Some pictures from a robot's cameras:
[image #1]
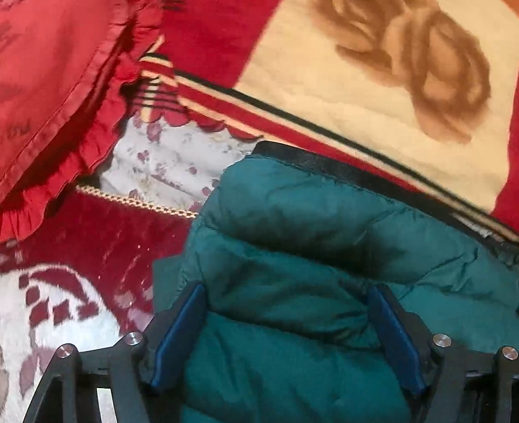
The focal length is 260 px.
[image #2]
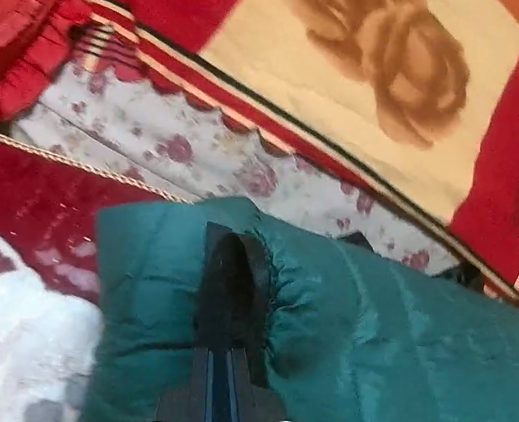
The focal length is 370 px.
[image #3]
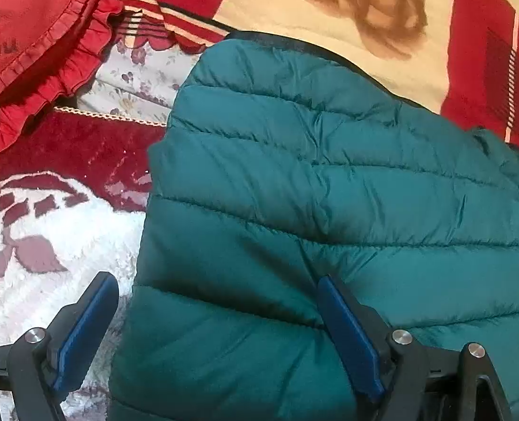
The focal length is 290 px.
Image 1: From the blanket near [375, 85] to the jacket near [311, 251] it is 6.5 in.
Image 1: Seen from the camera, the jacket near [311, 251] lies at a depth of 4.6 in.
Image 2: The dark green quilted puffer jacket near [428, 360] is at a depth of 6.4 in.
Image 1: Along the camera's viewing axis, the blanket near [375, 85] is 7.6 in out.
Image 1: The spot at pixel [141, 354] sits 2.8 in from the camera.
